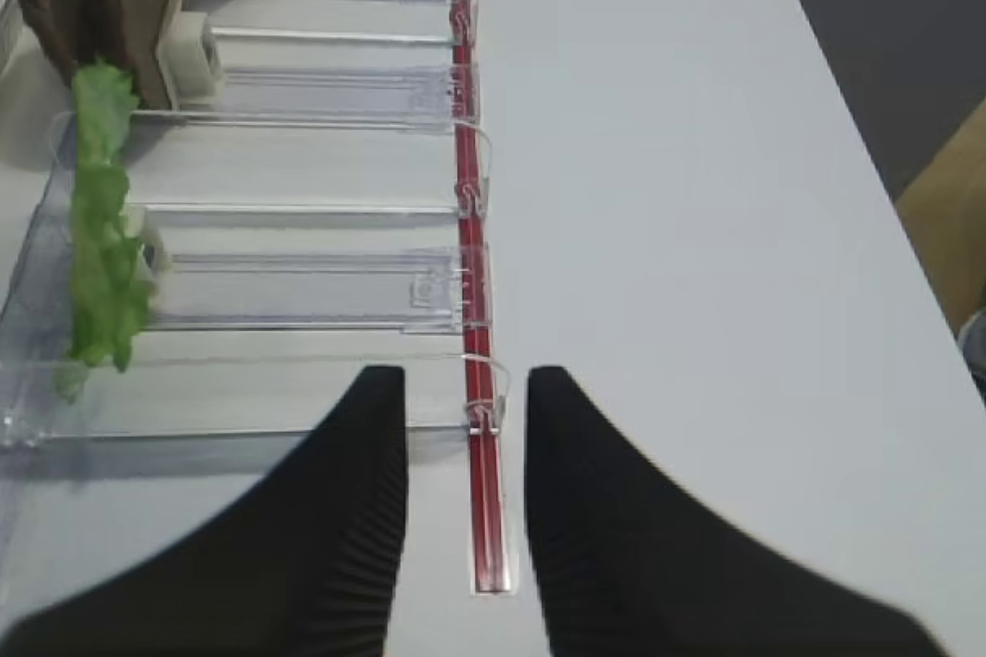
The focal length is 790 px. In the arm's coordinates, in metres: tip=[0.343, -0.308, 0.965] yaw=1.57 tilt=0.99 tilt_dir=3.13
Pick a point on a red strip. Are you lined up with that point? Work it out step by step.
Red strip: pixel (487, 485)
Where the gripper would land if it went straight down: (451, 618)
Gap right in the picture ≈ 0.012 m
Gap up in the picture ≈ 0.045 m
Picture right, in the arm's axes = (cos(yaw), sin(yaw)) = (cos(1.57), sin(1.57)) = (0.001, 1.000)
Picture up, in the arm's axes = (-sin(yaw), cos(yaw)) = (-1.000, 0.001)
Move = gap right * picture right + gap up * picture up = 0.012 * (0.001, 1.000) + 0.045 * (-1.000, 0.001) = (-0.045, 0.012) m
New position = tip + move = (0.343, -0.308) + (-0.045, 0.012) = (0.298, -0.296) m
Distance to move = sqrt((-0.045)^2 + 0.012^2) = 0.047 m
Lined up (within 0.02 m)? 0.047 >= 0.02, so no
